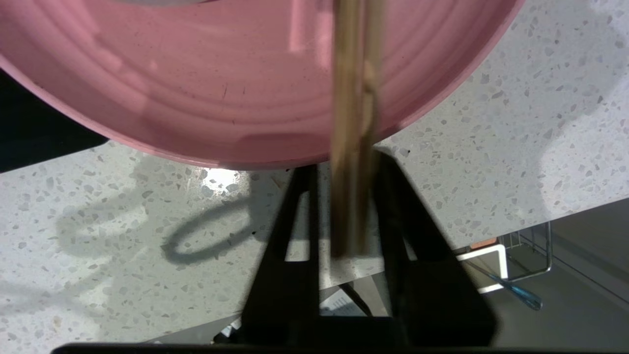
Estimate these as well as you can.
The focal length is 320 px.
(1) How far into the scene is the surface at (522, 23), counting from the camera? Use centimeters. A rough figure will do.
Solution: Its depth is about 14 cm.
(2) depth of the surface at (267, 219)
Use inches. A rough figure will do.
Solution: Its depth is about 6 in.
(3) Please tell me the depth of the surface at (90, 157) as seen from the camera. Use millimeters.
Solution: Maybe 138 mm.
